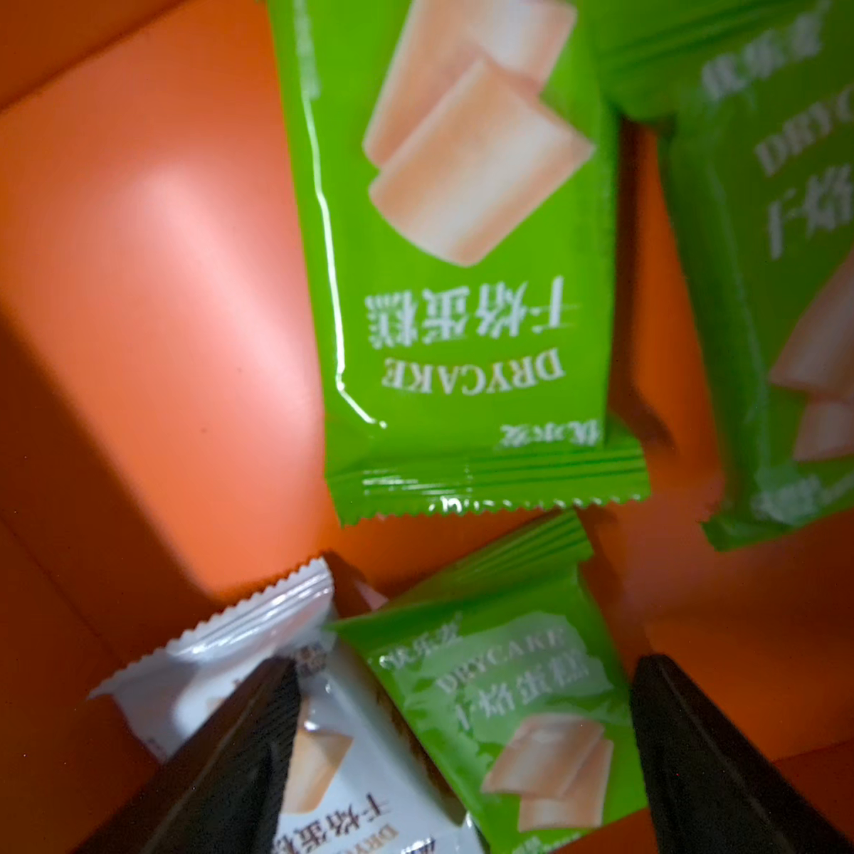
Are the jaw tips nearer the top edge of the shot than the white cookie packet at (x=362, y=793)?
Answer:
yes
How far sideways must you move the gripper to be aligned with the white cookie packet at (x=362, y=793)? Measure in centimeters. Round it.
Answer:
left by 2
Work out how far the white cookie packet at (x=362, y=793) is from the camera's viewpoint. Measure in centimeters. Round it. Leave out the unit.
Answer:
10
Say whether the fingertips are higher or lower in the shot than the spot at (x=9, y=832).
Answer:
higher
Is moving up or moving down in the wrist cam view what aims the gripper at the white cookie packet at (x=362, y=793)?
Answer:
down
